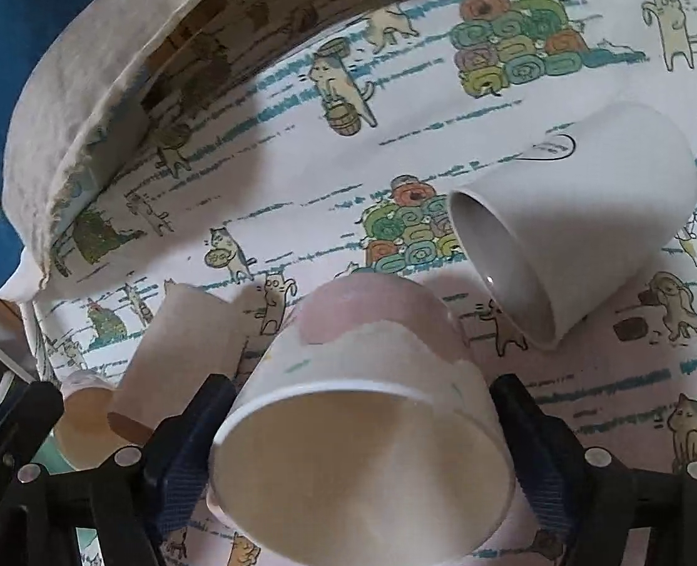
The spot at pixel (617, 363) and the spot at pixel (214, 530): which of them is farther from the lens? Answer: spot at pixel (214, 530)
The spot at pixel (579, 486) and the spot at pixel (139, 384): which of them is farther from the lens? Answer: spot at pixel (139, 384)
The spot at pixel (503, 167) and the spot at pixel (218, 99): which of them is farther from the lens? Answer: spot at pixel (218, 99)
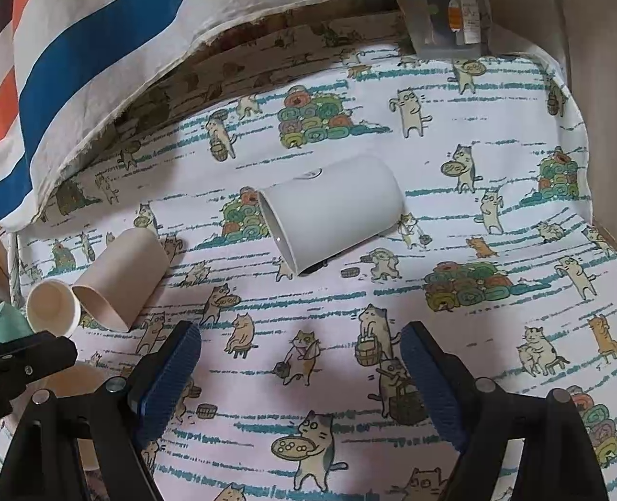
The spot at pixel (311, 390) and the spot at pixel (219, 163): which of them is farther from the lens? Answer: spot at pixel (219, 163)
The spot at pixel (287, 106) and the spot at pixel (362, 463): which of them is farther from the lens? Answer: spot at pixel (287, 106)
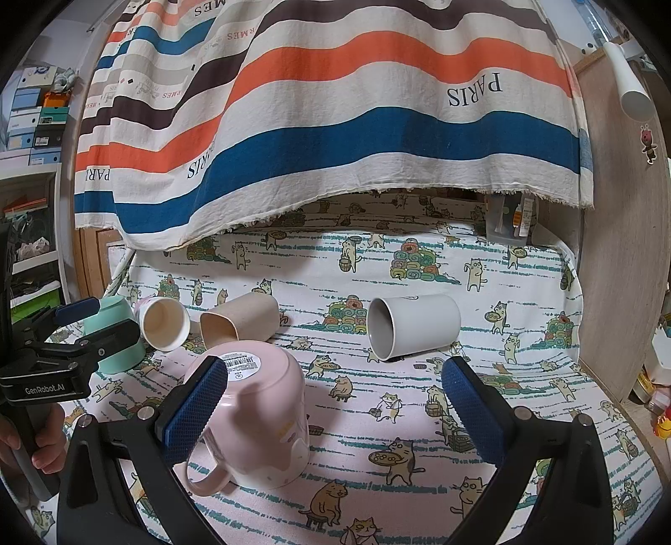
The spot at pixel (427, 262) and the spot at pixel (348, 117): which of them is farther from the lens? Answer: spot at pixel (427, 262)
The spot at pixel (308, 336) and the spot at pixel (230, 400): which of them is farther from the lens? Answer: spot at pixel (308, 336)
